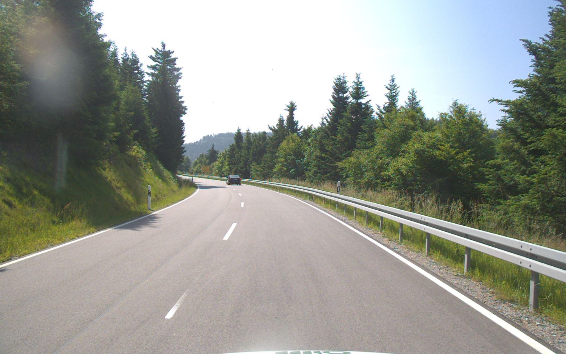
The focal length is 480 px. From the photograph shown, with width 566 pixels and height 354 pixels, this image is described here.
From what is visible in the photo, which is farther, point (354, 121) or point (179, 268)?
point (354, 121)

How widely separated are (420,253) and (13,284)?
7.46 m

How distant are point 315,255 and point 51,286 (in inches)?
184

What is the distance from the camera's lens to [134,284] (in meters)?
6.75

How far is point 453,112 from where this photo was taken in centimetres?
3048

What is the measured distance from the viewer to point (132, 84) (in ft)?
183

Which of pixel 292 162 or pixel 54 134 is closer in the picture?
pixel 54 134

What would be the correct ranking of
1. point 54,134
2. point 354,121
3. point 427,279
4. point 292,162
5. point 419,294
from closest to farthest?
point 419,294, point 427,279, point 54,134, point 354,121, point 292,162

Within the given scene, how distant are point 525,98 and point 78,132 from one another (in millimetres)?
17877

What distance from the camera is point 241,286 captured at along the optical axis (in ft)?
22.1

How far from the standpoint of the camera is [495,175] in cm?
1796

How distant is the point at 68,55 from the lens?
20.4m

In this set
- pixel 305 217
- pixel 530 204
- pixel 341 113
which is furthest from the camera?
pixel 341 113

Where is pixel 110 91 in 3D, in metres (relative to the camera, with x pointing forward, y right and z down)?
(22.12, -8.23, -3.65)

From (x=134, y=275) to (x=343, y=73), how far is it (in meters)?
54.8

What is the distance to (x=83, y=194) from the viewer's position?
64.5 ft

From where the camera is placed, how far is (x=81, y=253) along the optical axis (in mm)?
9579

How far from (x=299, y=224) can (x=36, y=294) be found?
988 cm

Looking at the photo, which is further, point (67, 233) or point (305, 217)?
point (305, 217)

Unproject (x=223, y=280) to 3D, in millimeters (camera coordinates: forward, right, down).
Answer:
(7033, -944, 1494)

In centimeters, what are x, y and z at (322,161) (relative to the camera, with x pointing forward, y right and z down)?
(5222, 381, -130)

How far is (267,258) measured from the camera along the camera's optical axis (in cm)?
887

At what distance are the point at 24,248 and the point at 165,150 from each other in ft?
166
